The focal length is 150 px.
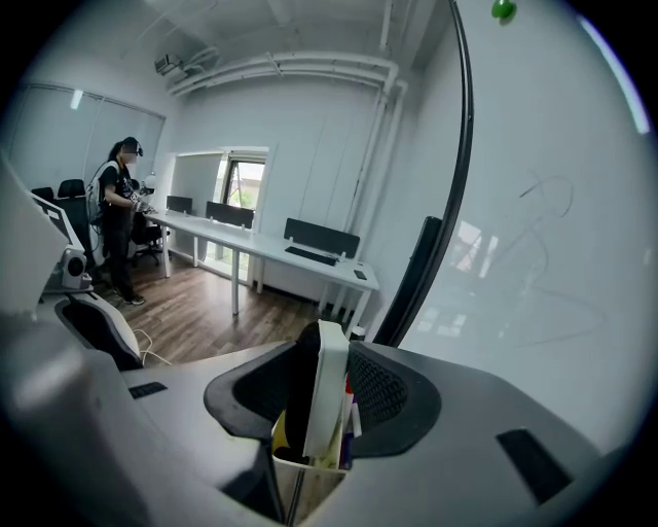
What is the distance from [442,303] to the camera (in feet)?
0.348

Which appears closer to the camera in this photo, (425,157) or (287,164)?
(425,157)

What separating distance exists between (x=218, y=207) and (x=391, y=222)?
2.048 meters

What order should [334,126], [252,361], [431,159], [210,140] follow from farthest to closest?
1. [210,140]
2. [334,126]
3. [431,159]
4. [252,361]

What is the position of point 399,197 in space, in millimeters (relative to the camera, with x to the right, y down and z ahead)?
(747, -690, 1446)

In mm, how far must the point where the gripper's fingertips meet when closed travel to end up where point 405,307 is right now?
104

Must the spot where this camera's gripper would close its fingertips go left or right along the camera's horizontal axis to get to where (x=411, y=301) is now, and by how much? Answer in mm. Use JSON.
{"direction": "right", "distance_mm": 95}

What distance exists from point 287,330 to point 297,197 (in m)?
1.408

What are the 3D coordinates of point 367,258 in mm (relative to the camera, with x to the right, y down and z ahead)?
(439, -56, 1650)

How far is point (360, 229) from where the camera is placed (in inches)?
62.99

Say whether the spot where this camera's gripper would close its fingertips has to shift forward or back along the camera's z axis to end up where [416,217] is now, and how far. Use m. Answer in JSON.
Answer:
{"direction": "forward", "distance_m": 0.870}

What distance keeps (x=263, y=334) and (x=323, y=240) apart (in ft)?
3.544

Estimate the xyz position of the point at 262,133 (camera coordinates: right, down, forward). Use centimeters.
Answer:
(-77.8, -158.4, 147.6)

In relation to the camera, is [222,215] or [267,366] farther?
[222,215]

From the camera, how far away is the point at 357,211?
1.561 meters

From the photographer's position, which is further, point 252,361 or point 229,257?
point 229,257

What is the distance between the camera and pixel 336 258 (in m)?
1.433

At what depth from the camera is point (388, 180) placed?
1437 mm

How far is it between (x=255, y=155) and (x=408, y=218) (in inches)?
77.59

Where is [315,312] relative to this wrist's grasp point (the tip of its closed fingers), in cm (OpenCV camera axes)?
(-13.4, 52.4, 169.8)

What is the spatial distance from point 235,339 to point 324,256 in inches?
41.95

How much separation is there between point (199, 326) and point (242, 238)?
0.905m

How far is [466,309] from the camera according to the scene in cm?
8.0

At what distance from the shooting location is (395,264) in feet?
3.812

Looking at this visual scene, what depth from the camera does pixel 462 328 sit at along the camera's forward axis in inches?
3.07

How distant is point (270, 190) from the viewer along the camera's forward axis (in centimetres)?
163.8

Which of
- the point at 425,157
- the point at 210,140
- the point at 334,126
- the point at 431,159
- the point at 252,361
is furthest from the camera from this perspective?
the point at 210,140
